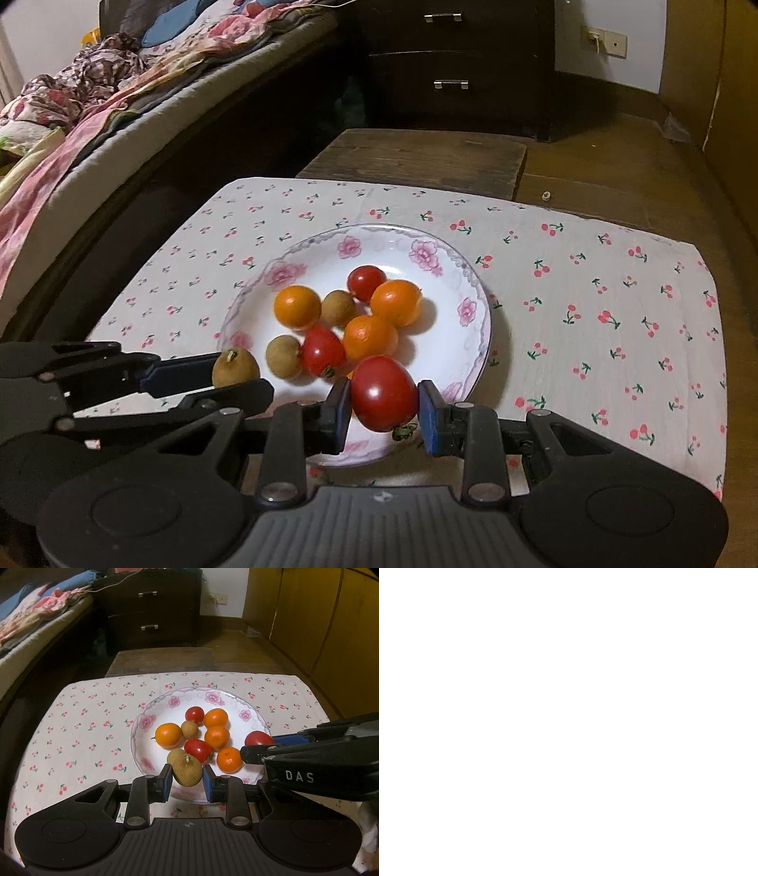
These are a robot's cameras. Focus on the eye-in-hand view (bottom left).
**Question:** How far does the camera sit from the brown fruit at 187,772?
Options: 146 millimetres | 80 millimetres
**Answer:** 146 millimetres

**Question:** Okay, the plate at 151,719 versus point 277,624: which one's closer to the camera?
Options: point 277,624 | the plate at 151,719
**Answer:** the plate at 151,719

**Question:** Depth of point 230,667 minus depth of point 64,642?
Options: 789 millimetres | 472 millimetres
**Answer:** 472 millimetres

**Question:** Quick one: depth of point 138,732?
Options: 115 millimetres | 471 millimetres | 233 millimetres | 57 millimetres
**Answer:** 233 millimetres

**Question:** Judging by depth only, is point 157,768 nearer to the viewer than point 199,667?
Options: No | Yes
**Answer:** Yes

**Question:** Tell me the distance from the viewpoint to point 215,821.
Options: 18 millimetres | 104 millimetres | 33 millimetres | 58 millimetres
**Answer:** 58 millimetres

